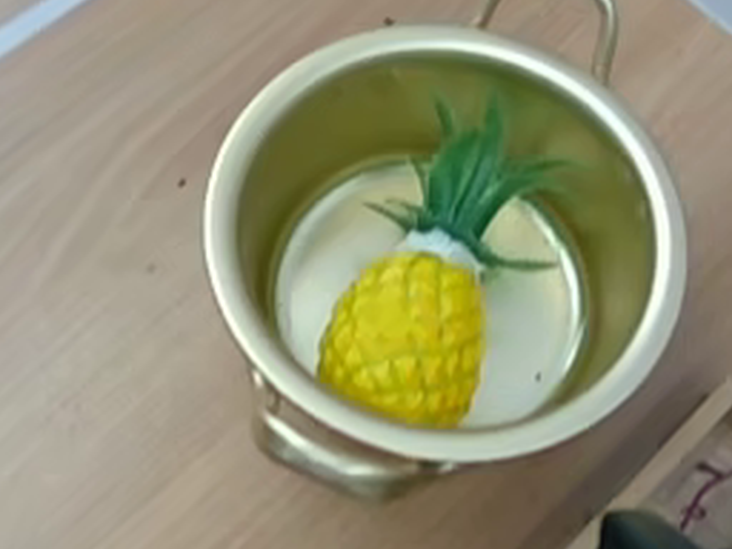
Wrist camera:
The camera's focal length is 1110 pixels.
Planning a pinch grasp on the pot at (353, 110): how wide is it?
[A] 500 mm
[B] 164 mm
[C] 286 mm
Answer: [B]
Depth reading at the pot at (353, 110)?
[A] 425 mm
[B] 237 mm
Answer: [A]
